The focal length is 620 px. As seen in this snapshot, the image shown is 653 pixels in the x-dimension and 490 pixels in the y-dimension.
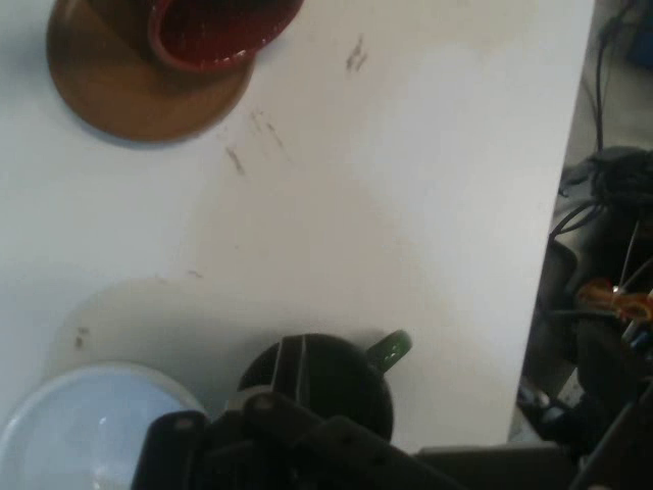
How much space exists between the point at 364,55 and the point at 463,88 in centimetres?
7.6

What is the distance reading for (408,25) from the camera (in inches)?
17.77

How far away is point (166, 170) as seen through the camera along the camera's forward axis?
0.454 meters

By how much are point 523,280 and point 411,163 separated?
0.115m

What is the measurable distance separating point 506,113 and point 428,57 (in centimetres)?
7.0

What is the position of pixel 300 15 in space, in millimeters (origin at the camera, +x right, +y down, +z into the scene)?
(-20, -168, 456)

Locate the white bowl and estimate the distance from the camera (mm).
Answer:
[93, 423], 416 mm

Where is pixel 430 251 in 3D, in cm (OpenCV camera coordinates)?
(7.4, 0.5, 44.3)

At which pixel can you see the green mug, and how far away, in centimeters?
(328,379), 36.2 centimeters

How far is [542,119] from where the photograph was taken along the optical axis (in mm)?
445

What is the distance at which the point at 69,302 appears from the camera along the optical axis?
45.2 cm

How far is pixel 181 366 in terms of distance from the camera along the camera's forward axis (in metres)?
0.445

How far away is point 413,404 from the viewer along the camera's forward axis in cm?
43.6

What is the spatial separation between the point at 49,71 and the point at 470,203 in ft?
1.067

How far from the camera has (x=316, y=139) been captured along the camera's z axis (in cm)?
45.1

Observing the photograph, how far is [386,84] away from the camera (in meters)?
0.451

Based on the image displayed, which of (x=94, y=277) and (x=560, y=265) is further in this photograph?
(x=560, y=265)

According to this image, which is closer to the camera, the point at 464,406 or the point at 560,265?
the point at 464,406

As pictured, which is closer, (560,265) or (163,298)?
(163,298)
